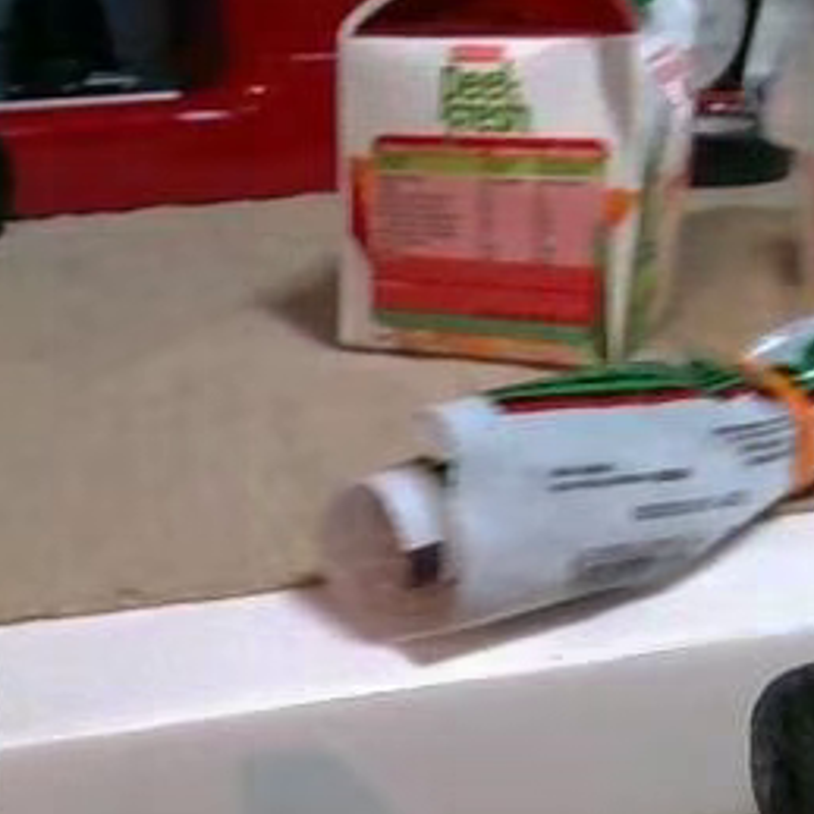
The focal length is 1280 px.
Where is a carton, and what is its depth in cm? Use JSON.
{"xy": [517, 121], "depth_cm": 27.7}
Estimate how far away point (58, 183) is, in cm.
48.4
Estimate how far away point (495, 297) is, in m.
0.294
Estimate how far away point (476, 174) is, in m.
0.285
